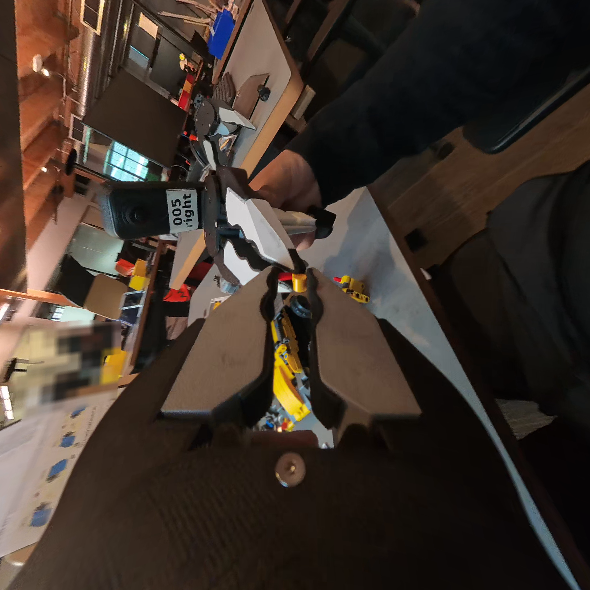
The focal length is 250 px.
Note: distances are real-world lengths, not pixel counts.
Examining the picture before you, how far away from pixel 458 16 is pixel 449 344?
0.859 ft

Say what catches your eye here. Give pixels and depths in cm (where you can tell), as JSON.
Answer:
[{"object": "table", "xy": [383, 253], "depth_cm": 29.2}, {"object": "partly built yellow model", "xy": [285, 351], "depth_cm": 29.6}, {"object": "red pin", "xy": [284, 275]}]

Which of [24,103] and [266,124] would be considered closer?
[266,124]

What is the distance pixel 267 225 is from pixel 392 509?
14.1 cm

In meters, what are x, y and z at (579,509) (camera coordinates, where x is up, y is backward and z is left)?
(-0.171, -0.203, -0.228)

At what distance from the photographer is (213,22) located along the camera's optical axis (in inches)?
89.07

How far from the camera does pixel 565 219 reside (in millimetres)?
221

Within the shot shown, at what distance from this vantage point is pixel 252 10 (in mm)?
1117

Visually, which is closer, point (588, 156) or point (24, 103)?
point (588, 156)

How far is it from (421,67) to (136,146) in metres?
1.200

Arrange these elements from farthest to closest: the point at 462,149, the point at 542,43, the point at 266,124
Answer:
the point at 462,149, the point at 266,124, the point at 542,43

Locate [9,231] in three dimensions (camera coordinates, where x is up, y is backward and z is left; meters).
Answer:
(1.111, -4.336, 4.948)

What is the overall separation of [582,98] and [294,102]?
34.47 inches

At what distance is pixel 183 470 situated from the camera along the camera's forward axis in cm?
5.0

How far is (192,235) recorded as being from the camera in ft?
2.765

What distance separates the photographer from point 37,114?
15.091 feet

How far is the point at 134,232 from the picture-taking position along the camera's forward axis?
8.30 inches

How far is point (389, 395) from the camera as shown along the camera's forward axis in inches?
2.69
